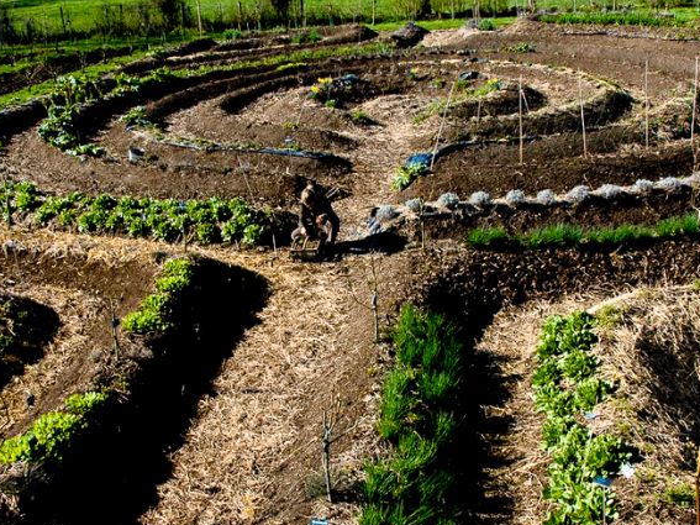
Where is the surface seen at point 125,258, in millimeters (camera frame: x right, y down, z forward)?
(-3847, -61, 13770)

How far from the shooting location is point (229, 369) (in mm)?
11229

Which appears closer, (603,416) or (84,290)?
(603,416)

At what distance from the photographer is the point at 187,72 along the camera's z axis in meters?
28.6

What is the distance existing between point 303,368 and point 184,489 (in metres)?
2.68

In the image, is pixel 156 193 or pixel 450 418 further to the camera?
pixel 156 193

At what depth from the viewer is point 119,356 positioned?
10.6 metres

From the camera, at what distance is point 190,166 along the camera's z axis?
17.5m

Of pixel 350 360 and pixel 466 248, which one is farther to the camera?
pixel 466 248

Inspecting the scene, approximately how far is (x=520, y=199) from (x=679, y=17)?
23.3 metres

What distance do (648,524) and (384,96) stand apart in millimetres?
18945

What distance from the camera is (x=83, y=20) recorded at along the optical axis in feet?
140

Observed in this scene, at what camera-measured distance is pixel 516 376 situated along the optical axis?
35.3 ft

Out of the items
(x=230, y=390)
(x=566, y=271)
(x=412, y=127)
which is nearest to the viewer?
(x=230, y=390)

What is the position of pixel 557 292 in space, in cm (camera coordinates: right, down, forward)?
(320, 46, 1253)

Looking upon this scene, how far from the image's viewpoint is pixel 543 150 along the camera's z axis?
1818cm

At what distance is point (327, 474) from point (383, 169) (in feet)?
37.6

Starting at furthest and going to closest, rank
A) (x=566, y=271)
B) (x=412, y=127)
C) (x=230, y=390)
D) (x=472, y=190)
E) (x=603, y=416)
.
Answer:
(x=412, y=127) → (x=472, y=190) → (x=566, y=271) → (x=230, y=390) → (x=603, y=416)

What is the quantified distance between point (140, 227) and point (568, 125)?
1092cm

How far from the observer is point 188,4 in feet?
157

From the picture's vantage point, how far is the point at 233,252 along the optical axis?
1440 centimetres

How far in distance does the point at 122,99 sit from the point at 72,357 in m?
14.8

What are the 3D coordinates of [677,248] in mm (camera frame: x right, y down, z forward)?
(5210, -211, 12989)
